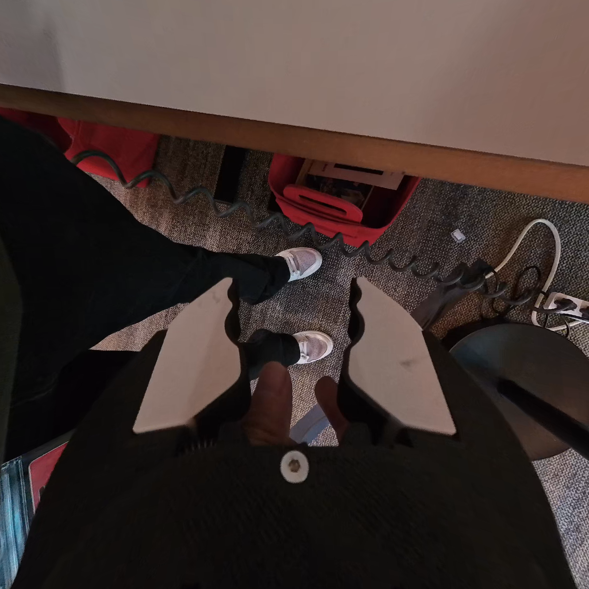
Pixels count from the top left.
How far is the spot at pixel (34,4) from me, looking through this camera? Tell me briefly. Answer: Seen from the camera, the spot at pixel (34,4) lies at a depth of 0.151 meters.
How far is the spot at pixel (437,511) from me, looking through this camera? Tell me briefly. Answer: Seen from the camera, the spot at pixel (437,511) lies at a depth of 0.044 meters.
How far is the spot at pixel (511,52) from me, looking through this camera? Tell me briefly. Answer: Seen from the camera, the spot at pixel (511,52) lies at a depth of 0.102 meters.
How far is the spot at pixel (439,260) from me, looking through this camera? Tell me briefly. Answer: Seen from the camera, the spot at pixel (439,260) lies at a depth of 0.741 meters.
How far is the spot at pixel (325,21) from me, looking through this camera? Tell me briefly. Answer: Seen from the camera, the spot at pixel (325,21) lies at a depth of 0.117 meters.
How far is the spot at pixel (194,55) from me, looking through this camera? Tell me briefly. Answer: Seen from the camera, the spot at pixel (194,55) lies at a depth of 0.131 meters.
